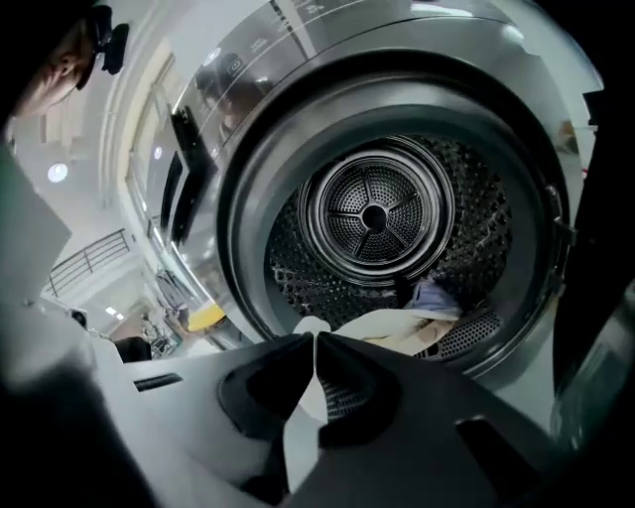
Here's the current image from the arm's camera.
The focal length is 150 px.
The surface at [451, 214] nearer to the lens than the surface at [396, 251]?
yep
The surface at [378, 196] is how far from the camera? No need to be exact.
51 centimeters
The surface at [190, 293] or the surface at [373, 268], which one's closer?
the surface at [373, 268]
